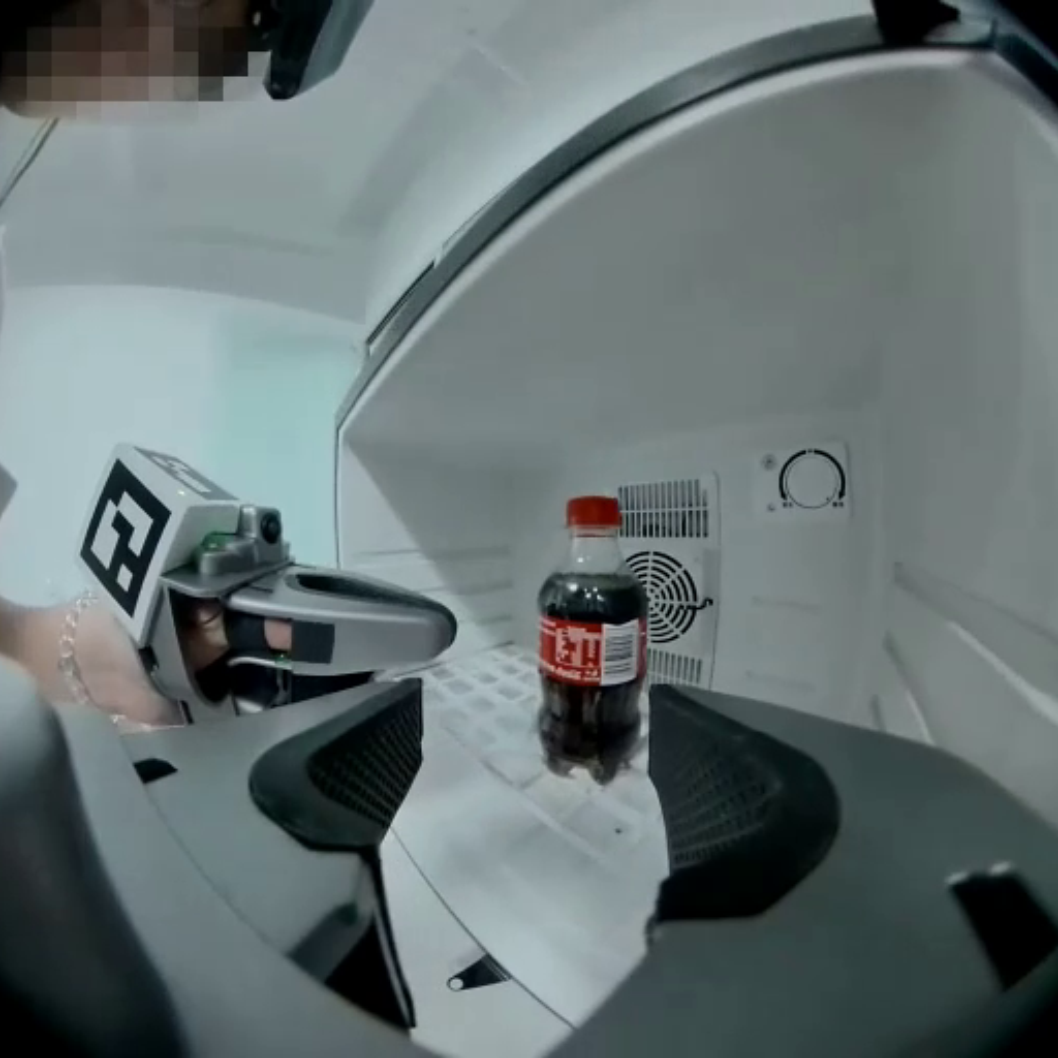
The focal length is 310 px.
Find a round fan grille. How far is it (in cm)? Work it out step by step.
Location: (670, 589)
Opposite edges: (655, 551), (680, 637)
Apparent size = √((680 − 655)² + (637 − 551)²) = 90 px
Actual size ≈ 7.4 cm
Distance from the camera = focal length × actual size / apparent size = 310 × 7.4 / 90 = 25.5 cm
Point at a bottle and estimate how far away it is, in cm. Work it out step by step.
Location: (594, 600)
Opposite edges: (540, 640), (645, 640)
Apparent size = 645 − 540 = 105 px
Actual size ≈ 5.4 cm
Distance from the camera = focal length × actual size / apparent size = 310 × 5.4 / 105 = 15.9 cm
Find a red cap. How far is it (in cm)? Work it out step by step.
Location: (587, 509)
Opposite edges: (567, 511), (618, 511)
Apparent size = 618 − 567 = 51 px
Actual size ≈ 2.7 cm
Distance from the camera = focal length × actual size / apparent size = 310 × 2.7 / 51 = 16.4 cm
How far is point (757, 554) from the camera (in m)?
0.194
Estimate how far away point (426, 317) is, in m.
0.111
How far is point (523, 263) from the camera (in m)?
0.080
